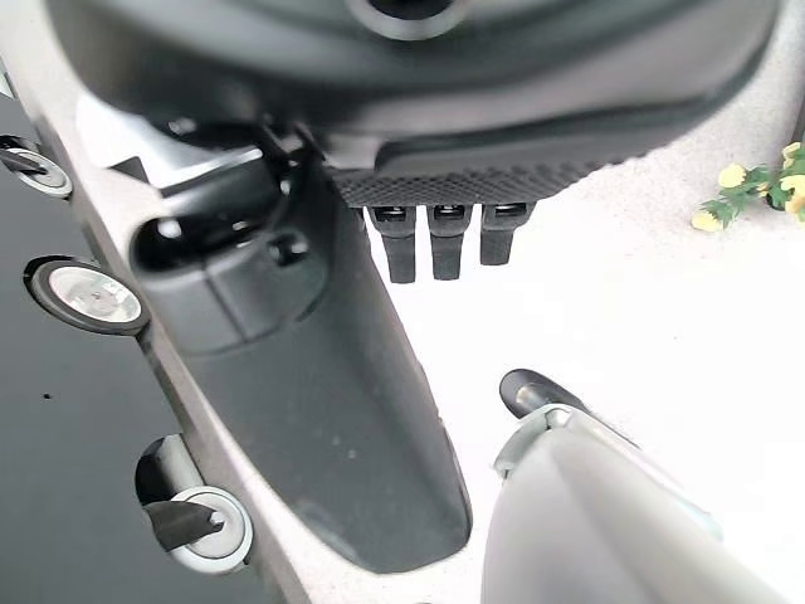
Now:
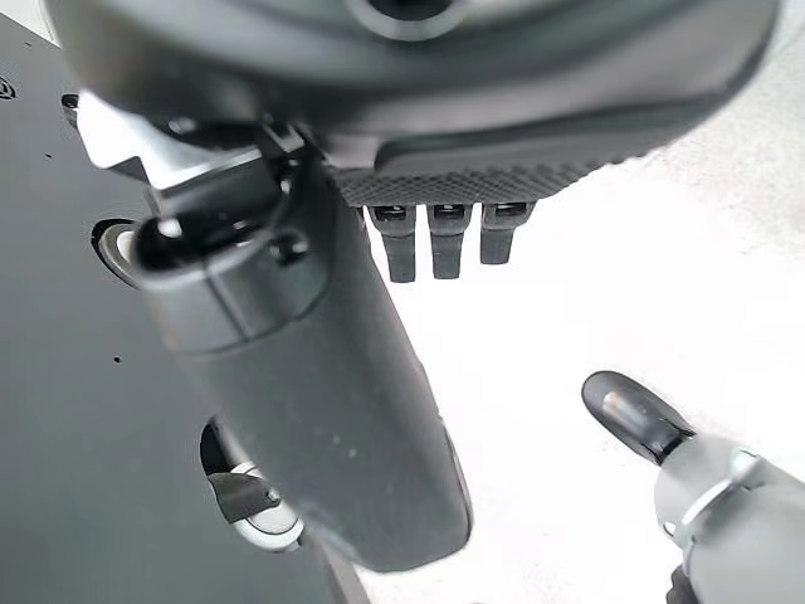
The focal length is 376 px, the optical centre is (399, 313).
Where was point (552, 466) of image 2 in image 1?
[477, 462]
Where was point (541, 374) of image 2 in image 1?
[462, 377]
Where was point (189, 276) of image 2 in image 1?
on the gripper
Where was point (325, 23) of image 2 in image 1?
on the gripper
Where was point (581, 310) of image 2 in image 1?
[493, 315]
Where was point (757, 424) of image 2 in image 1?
[648, 407]
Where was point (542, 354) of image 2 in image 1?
[462, 358]
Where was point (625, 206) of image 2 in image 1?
hidden
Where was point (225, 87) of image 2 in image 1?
on the gripper
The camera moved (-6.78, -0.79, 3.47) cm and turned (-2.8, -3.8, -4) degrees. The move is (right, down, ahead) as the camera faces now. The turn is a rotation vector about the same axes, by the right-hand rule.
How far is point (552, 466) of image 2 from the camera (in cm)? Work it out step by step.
In image 1: (477, 462)
Lens distortion: small
Corrected for the turn = (477, 462) rotated by (2.8, 3.8, 4) degrees = (492, 449)
Parallax in x = 492 - 552 = -60 px
Pixels from centre = 492 - 399 = 93 px
Depth = (focal length * move right - pixels from centre * move ahead) / parallax = (376 * (-6.78) - 93 * 3.47) / (-60) = (-2549.28 - 322.71) / (-60) = -2871.99 / (-60) = 47.9 cm
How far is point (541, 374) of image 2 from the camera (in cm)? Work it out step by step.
In image 1: (462, 377)
Lens distortion: small
Corrected for the turn = (462, 377) rotated by (2.8, 3.8, 4) degrees = (483, 364)
Parallax in x = 483 - 541 = -58 px
Pixels from centre = 483 - 399 = 84 px
Depth = (focal length * move right - pixels from centre * move ahead) / parallax = (376 * (-6.78) - 84 * 3.47) / (-58) = (-2549.28 - 291.48) / (-58) = -2840.76 / (-58) = 49.0 cm
